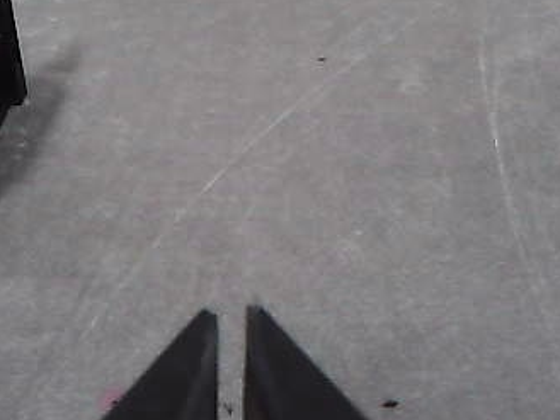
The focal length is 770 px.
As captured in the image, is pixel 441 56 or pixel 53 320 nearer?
pixel 53 320

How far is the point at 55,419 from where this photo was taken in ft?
0.81

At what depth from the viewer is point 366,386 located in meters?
0.26

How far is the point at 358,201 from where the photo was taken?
345mm

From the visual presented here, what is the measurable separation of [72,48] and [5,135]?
98 mm

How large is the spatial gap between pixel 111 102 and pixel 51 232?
108 mm

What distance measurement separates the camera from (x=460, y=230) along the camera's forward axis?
0.33 meters

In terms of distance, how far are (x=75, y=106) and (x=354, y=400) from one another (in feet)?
0.73

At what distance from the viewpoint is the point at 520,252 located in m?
0.32

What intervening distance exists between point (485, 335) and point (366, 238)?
0.208 feet

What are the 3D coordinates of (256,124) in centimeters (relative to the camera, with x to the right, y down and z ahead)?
(-1.2, -4.4, 39.0)

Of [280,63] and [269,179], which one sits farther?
[280,63]

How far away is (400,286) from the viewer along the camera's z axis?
30.4cm

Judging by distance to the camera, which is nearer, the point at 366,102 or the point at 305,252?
the point at 305,252

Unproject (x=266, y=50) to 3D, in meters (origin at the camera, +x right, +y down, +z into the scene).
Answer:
(-0.008, -0.097, 0.457)

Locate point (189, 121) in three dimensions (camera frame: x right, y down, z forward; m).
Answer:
(-0.046, -0.046, 0.390)

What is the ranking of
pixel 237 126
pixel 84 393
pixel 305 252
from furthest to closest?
pixel 237 126 > pixel 305 252 > pixel 84 393

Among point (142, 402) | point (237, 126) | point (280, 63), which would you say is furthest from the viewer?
point (280, 63)

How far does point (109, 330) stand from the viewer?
0.912 ft

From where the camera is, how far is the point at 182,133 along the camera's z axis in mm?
381

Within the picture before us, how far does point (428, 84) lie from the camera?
0.43 metres

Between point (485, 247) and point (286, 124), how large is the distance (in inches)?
4.72
